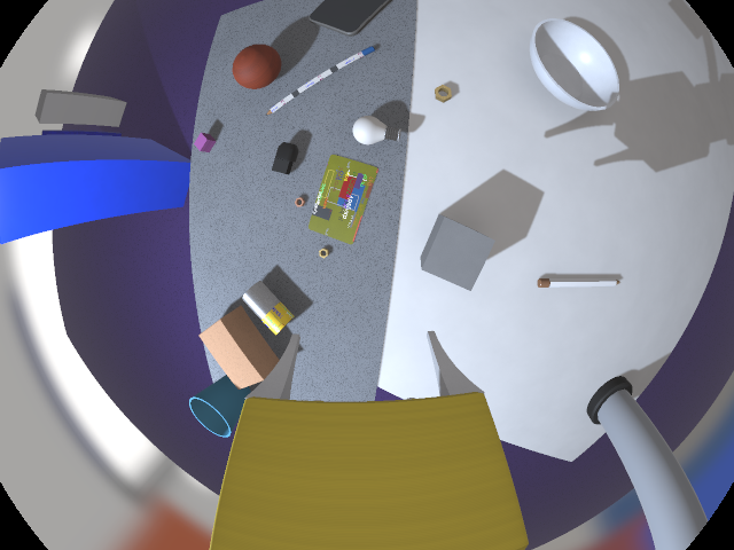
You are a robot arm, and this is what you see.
### Please tell me the depth of the bulb at <374, 131> as seen from the camera. (Unit: centimeters)
Looks like 21.7 centimeters.

### Compare the depth of the plug at <284, 157> and the box at <240, 348>; which is closer to the camera?
The nearer one is the plug.

### What distance separates the nut at <444, 89> from the camera? (Unit: centimeters)
It's 21.3 centimeters away.

